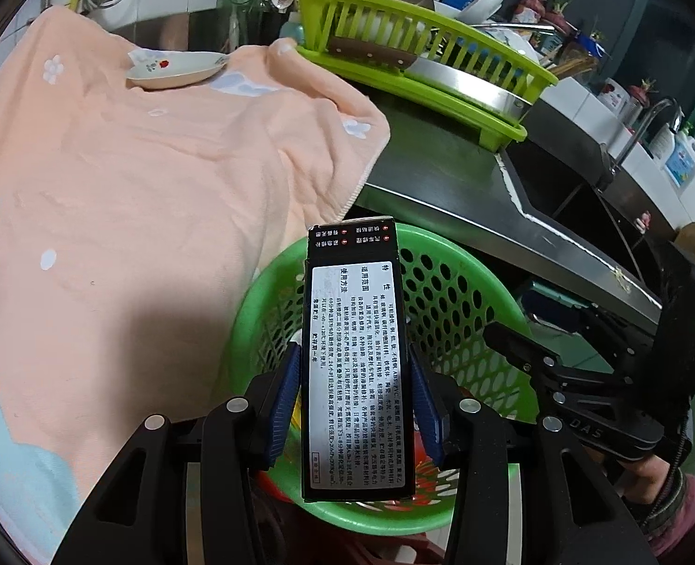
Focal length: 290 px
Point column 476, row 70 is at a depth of 30 centimeters.
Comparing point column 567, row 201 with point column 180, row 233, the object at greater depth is point column 567, row 201.
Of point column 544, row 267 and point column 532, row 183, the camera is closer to point column 544, row 267.
